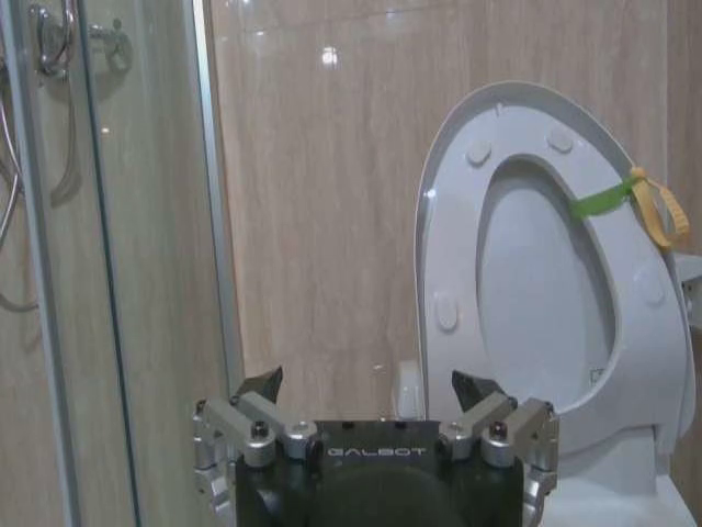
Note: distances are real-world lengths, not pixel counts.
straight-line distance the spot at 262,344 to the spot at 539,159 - 26.4 in
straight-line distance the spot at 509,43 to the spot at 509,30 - 0.9 in
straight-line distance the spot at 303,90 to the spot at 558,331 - 26.3 in
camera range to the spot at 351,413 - 34.4 in
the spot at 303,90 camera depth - 33.8 in
